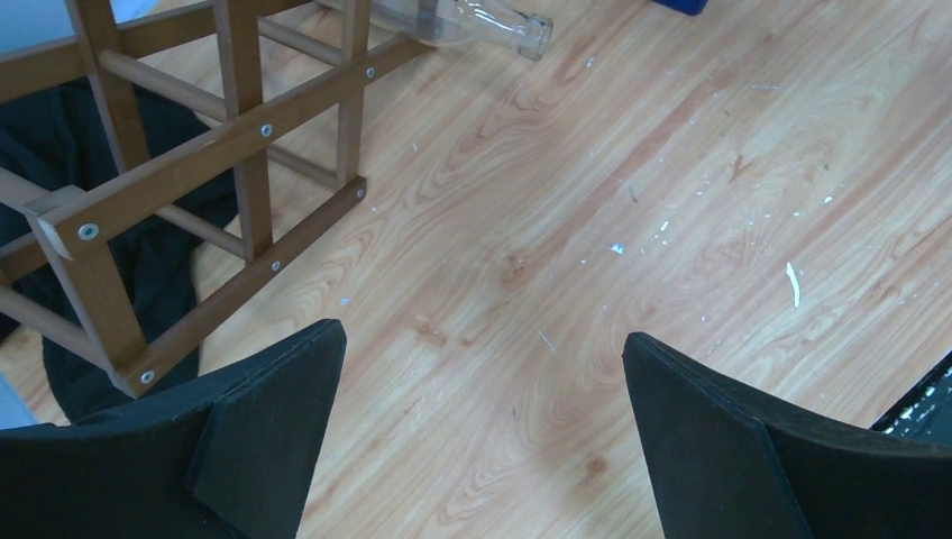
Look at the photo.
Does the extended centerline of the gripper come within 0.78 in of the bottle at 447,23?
no

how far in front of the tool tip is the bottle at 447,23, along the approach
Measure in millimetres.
around 277 mm

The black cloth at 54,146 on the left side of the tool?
yes

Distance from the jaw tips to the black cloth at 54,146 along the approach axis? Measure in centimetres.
around 23.5 cm

